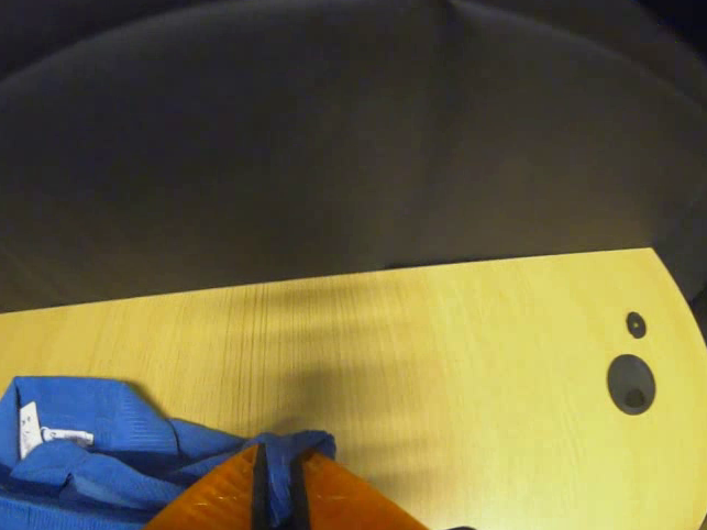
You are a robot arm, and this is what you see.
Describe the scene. A piece of bunched blue fabric with white tags lies at the lower left on a light wood-grain surface, with orange gripper fingers at the bottom edge. A large dark, smooth surface fills the upper part of the view. Two dark round spots are on the right side of the wooden surface.
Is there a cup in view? No, there is no cup in view.
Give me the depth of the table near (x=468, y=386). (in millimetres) That's 218 millimeters.
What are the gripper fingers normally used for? Grasping and holding objects.
